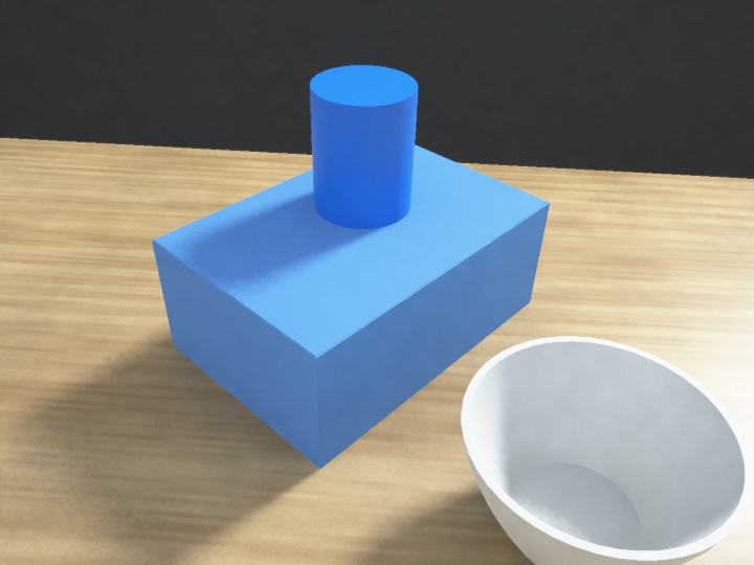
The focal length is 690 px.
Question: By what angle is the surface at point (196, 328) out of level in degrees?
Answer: ~90 degrees

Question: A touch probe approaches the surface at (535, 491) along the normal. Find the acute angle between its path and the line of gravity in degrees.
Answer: ~0 degrees

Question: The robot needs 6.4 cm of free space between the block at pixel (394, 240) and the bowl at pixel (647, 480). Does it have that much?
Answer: no

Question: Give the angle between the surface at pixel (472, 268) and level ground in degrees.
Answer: ~90 degrees

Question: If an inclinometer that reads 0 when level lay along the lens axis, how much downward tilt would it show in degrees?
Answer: ~37 degrees

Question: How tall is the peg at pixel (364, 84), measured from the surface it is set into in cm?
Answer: ~5.0 cm

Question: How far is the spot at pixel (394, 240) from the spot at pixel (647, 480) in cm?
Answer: ~12.2 cm

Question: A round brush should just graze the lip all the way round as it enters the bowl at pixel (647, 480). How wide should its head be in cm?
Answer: ~7.7 cm

